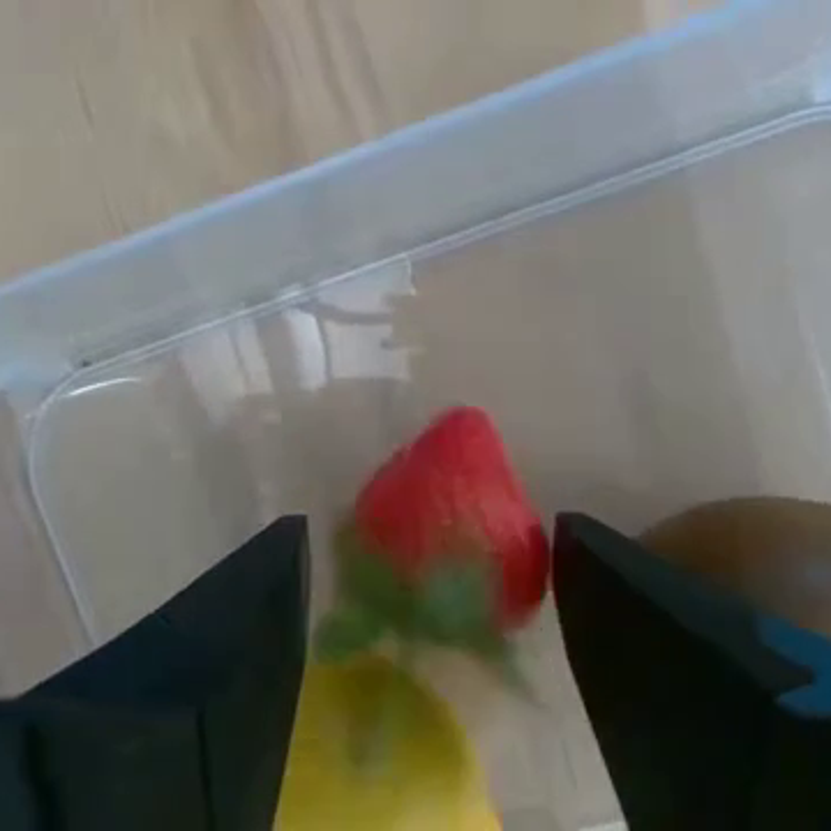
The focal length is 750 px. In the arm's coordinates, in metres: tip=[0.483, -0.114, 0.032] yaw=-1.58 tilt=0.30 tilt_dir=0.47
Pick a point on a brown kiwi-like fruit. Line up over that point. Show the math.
Brown kiwi-like fruit: at (795, 566)
Spot straight below the gripper: (442, 543)
Gap right in the picture ≈ 0.047 m
Gap up in the picture ≈ -0.001 m
Picture right, in the arm's axes = (cos(yaw), sin(yaw)) = (cos(-1.58), sin(-1.58)) = (-0.009, -1.000)
Picture up, in the arm's axes = (-sin(yaw), cos(yaw)) = (1.000, -0.009)
Move = gap right * picture right + gap up * picture up = 0.047 * (-0.009, -1.000) + (-0.001) * (1.000, -0.009) = (-0.001, -0.047) m
New position = tip + move = (0.483, -0.114) + (-0.001, -0.047) = (0.482, -0.161) m
Distance to move = sqrt((-0.001)^2 + (-0.047)^2) = 0.047 m
Lined up already (within 0.02 m)? 0.047 >= 0.02, so no
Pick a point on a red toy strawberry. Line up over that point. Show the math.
Red toy strawberry: at (451, 520)
Spot straight below the gripper: (442, 543)
Gap right in the picture ≈ 0.001 m
Gap up in the picture ≈ 0.004 m
Picture right, in the arm's axes = (cos(yaw), sin(yaw)) = (cos(-1.58), sin(-1.58)) = (-0.009, -1.000)
Picture up, in the arm's axes = (-sin(yaw), cos(yaw)) = (1.000, -0.009)
Move = gap right * picture right + gap up * picture up = 0.001 * (-0.009, -1.000) + 0.004 * (1.000, -0.009) = (0.004, -0.001) m
New position = tip + move = (0.483, -0.114) + (0.004, -0.001) = (0.487, -0.115) m
Distance to move = sqrt(0.004^2 + (-0.001)^2) = 0.004 m
Lined up already (within 0.02 m)? 0.004 < 0.02, so yes
